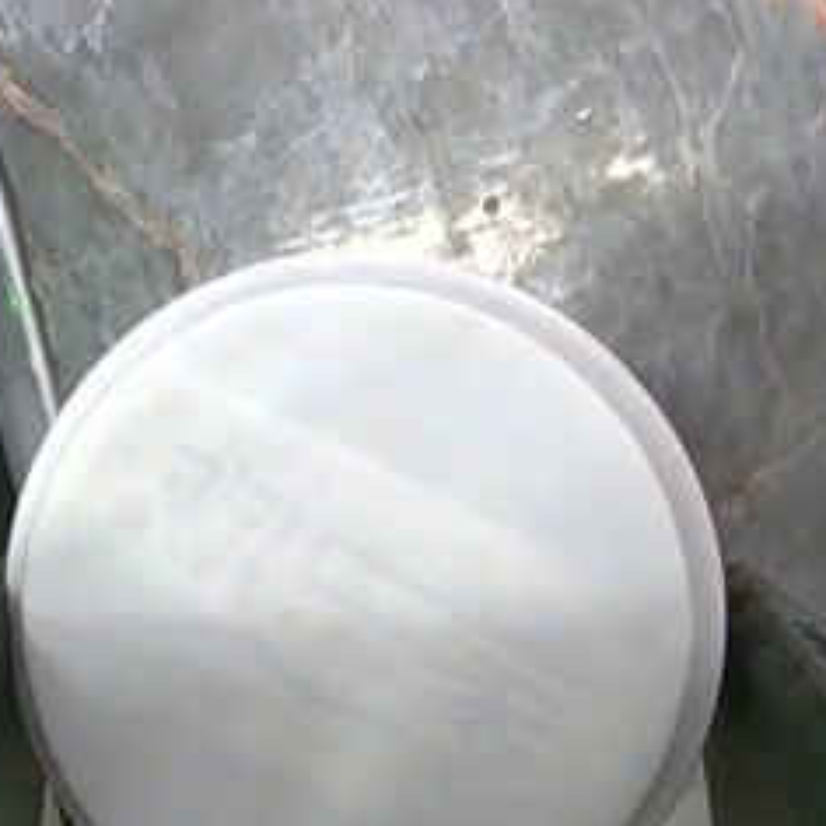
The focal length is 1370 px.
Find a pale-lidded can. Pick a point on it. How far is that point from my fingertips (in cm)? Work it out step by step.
Where the fingertips would meet: at (378, 603), depth ≈ 14.9 cm
Pale-lidded can: at (362, 607), depth ≈ 12.2 cm
Ahead = object depth − fingertip depth = 12.2 − 14.9 = -2.7 cm
Right of the fingertips ≈ -0.1 cm
Down from the fingertips ≈ -0.3 cm
Straight-line distance = √(ahead² + right² + down²) = √((-2.7)² + (-0.1)² + (-0.3)²) = 2.7 cm
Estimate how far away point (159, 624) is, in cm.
12.5
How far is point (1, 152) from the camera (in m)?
0.206
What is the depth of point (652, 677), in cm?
12.0
